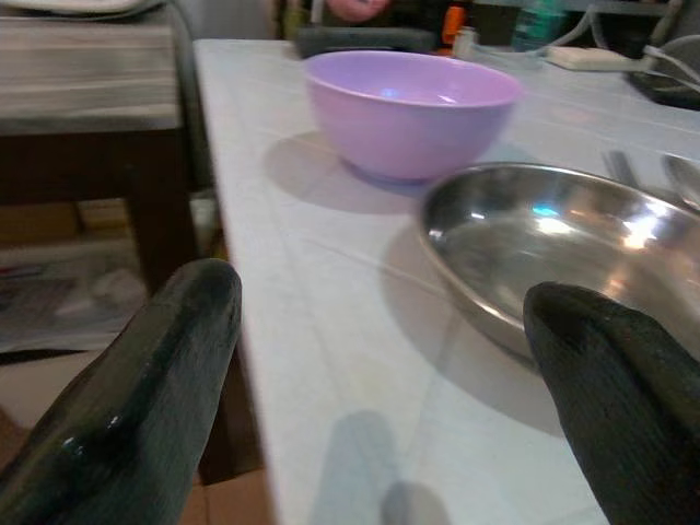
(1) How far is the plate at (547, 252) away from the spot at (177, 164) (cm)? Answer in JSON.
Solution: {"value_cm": 34.3}
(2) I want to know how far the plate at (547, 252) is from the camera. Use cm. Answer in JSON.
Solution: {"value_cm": 24.2}
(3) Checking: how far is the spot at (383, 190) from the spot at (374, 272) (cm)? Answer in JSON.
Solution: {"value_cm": 9.0}
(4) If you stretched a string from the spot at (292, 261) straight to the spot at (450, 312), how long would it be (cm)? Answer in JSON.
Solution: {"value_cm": 8.2}
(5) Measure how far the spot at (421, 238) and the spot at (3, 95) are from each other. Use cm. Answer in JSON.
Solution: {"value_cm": 40.9}
